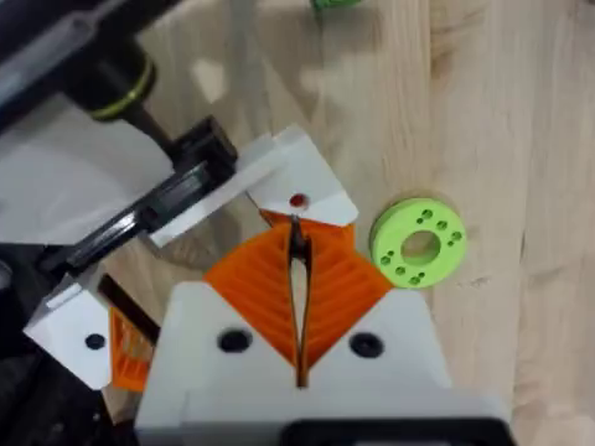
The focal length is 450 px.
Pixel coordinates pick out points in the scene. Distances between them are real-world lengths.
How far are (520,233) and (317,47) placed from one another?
0.877 ft

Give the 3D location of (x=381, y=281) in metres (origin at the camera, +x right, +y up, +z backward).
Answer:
(0.030, -0.021, -0.166)

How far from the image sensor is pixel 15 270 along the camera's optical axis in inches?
56.67

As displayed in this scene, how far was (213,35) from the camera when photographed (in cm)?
35.3

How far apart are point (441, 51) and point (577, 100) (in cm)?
13.5

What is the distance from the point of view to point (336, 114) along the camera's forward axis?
0.39 m

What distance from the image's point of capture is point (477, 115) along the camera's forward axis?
1.311 ft

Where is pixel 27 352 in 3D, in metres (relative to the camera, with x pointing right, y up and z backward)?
(-0.956, -0.460, -1.590)

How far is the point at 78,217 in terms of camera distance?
17.3cm

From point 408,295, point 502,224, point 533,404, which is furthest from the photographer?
point 533,404

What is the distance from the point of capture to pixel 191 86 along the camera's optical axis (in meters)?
0.37

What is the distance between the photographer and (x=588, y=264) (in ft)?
1.55

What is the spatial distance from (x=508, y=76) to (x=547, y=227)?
15.8cm

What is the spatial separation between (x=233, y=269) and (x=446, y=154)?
0.30m

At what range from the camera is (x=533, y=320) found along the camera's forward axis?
19.54 inches

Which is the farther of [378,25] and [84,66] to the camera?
[378,25]

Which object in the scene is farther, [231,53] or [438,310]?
[438,310]

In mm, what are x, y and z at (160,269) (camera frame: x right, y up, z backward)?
(-130, -44, -428)

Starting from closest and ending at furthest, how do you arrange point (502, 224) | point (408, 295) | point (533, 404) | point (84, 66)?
point (84, 66) → point (408, 295) → point (502, 224) → point (533, 404)

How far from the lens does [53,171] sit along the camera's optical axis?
13.3cm

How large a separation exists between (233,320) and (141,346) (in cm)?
13.7

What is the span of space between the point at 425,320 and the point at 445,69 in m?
0.29

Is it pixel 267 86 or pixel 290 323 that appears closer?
pixel 290 323
